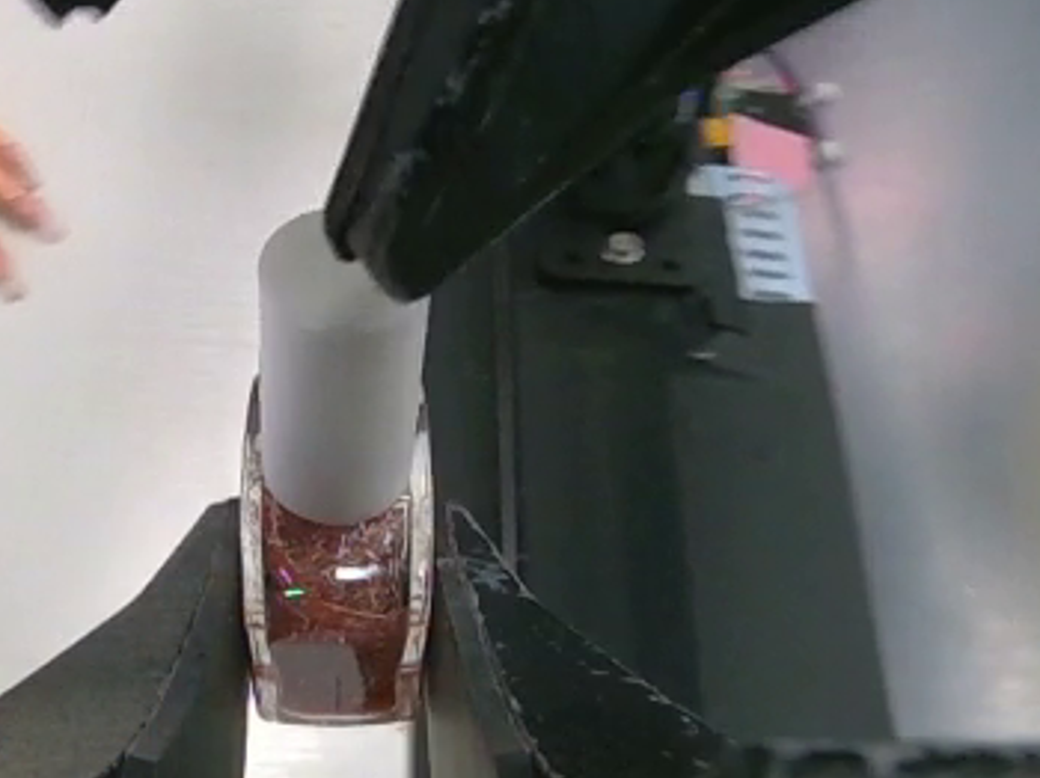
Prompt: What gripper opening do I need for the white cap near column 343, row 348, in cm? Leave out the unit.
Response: 1.5

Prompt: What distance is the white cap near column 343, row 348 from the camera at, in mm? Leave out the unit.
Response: 105

